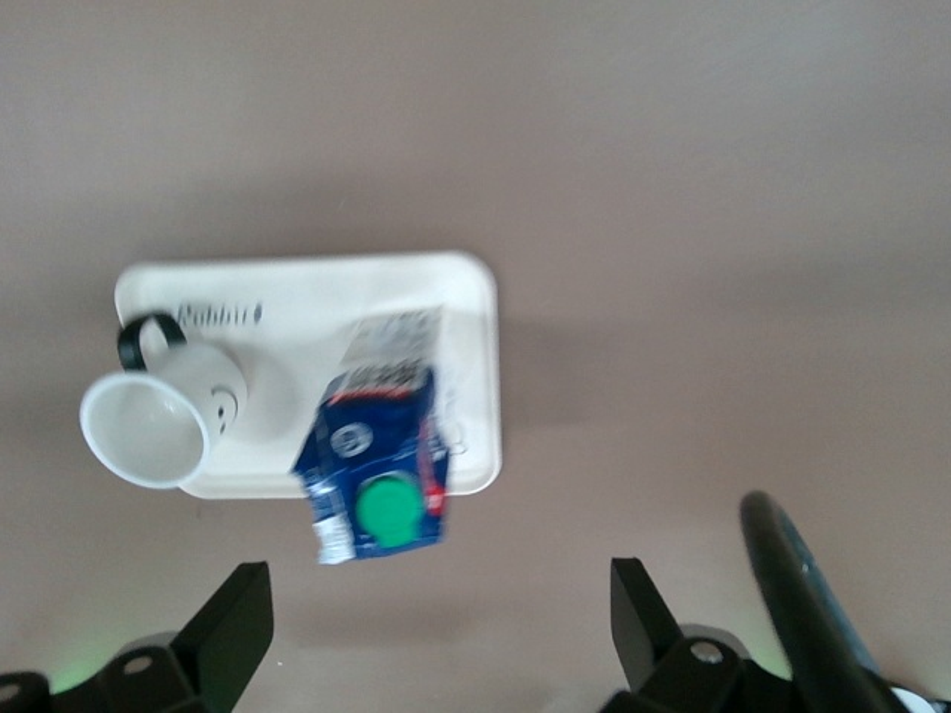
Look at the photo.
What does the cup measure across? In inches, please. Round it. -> 3 inches
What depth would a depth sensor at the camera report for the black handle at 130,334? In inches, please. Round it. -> 18 inches
